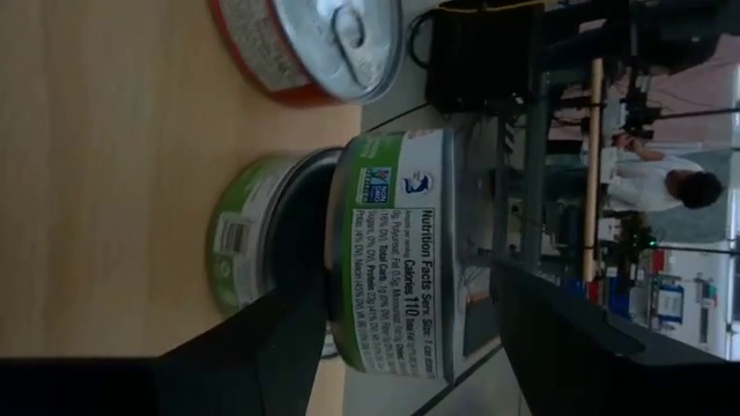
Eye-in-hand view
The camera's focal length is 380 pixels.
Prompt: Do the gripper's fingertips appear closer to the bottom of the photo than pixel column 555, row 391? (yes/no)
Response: No.

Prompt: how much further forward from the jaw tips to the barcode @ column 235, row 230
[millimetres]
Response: That'd be 25 millimetres.

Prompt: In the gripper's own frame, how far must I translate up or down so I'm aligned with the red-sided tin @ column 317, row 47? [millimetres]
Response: Go 63 millimetres up.

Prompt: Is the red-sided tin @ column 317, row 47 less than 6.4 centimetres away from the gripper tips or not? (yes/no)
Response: no

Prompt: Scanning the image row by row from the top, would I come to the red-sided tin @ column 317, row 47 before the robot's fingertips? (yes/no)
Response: Yes.

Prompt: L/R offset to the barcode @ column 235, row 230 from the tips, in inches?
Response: Roughly 2.3 inches left for the barcode @ column 235, row 230.

